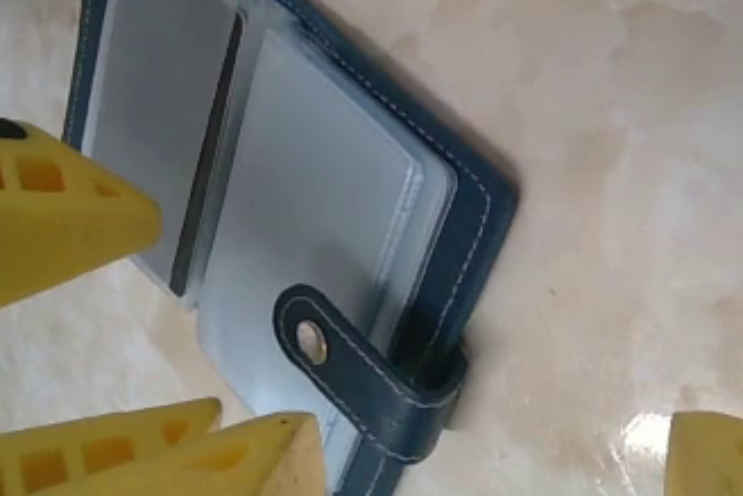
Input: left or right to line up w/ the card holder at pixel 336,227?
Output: left
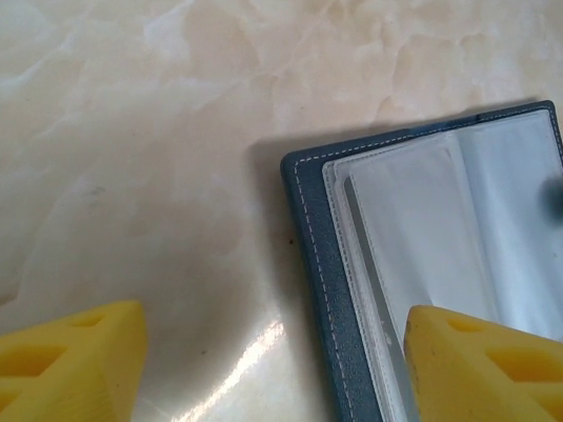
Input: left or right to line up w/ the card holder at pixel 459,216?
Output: right
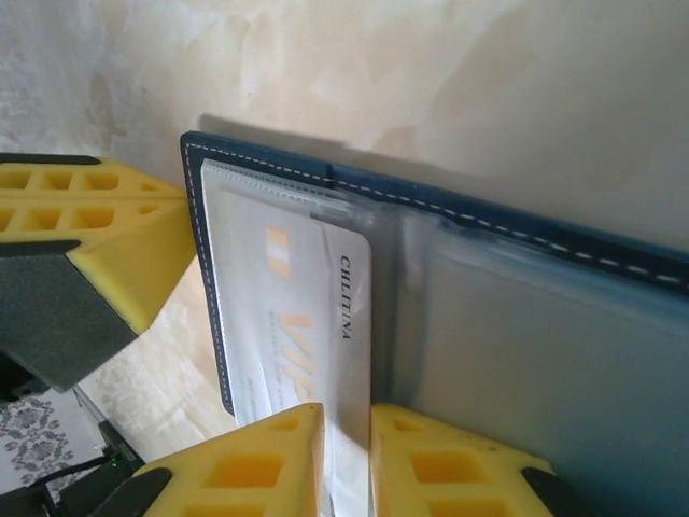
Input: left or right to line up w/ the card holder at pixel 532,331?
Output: right
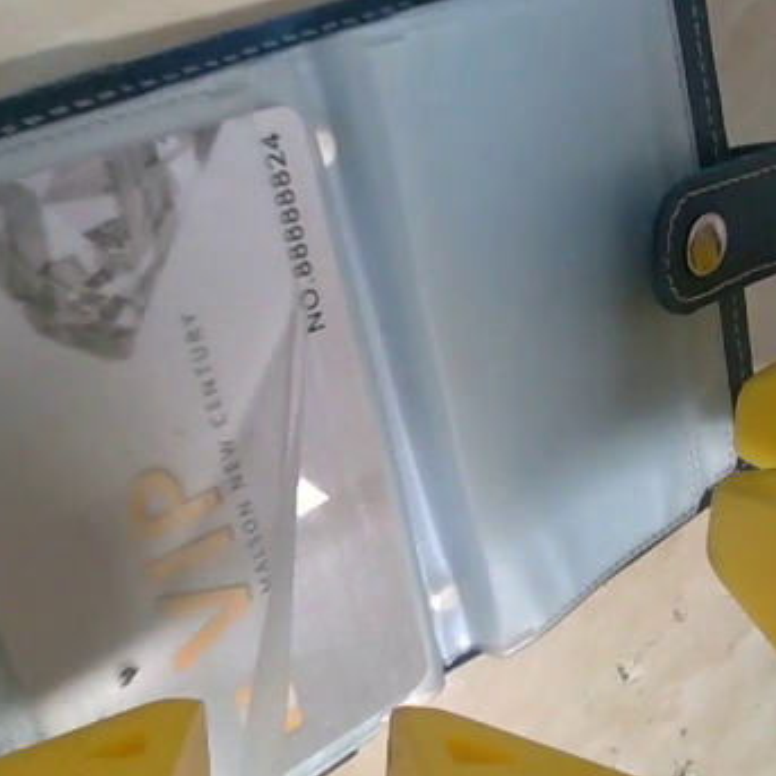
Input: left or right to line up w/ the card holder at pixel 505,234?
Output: right
